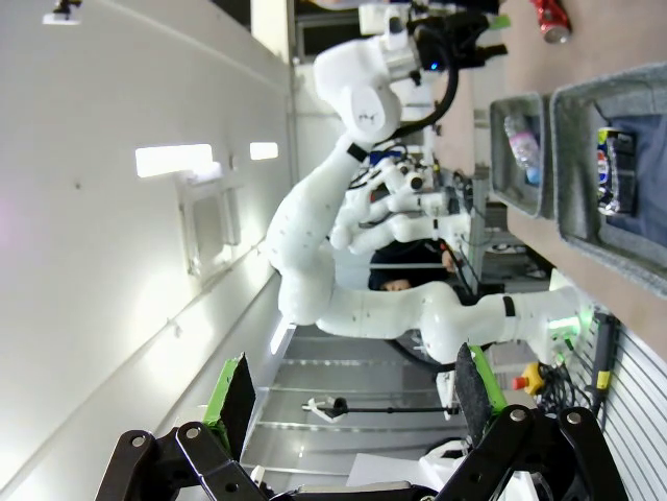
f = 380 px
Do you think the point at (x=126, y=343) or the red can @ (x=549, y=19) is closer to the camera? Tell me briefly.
The red can @ (x=549, y=19), by the look of it.

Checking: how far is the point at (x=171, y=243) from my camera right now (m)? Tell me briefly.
Approximately 2.50 m.

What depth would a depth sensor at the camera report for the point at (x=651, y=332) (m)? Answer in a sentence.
Its depth is about 0.35 m.

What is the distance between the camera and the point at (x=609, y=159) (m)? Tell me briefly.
Estimated at 0.38 m.

